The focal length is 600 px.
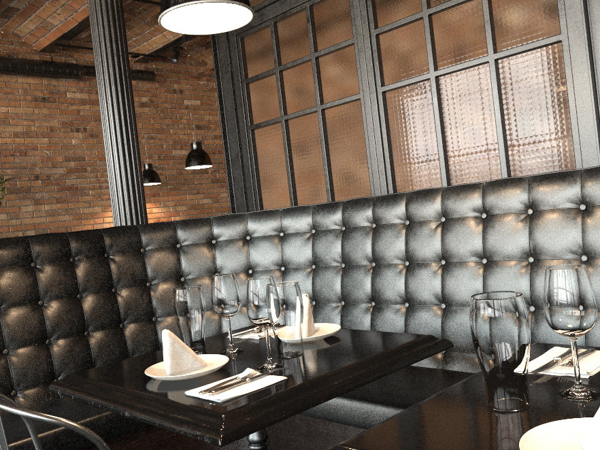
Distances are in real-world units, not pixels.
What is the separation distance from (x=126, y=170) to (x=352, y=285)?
1584 mm

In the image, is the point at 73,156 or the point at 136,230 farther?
the point at 73,156

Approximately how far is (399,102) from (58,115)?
5.53 meters

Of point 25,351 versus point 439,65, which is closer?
point 25,351

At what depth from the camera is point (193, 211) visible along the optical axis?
8.60 m

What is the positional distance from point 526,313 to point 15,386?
217cm

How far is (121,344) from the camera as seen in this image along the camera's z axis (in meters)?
2.83

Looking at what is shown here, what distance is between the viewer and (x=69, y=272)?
2755 mm

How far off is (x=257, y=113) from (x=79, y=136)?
14.4 feet

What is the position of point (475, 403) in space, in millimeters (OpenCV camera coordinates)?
(336, 343, 1163)

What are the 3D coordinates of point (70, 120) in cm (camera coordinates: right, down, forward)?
(-284, -129, 743)

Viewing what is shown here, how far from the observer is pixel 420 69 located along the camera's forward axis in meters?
2.99

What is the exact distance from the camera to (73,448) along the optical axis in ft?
7.12

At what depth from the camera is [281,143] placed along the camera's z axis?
3747mm

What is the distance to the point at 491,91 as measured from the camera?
2.74m

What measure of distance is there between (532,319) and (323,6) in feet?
6.98

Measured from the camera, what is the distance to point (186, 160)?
615 cm

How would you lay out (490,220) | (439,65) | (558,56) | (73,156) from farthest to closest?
1. (73,156)
2. (439,65)
3. (558,56)
4. (490,220)

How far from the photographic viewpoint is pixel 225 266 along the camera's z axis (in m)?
3.07

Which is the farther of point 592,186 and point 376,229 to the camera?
point 376,229

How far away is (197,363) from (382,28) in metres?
2.12

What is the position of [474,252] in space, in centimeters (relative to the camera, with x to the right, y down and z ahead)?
(67, 11, 232)

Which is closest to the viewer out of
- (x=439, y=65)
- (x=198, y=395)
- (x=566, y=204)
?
(x=198, y=395)
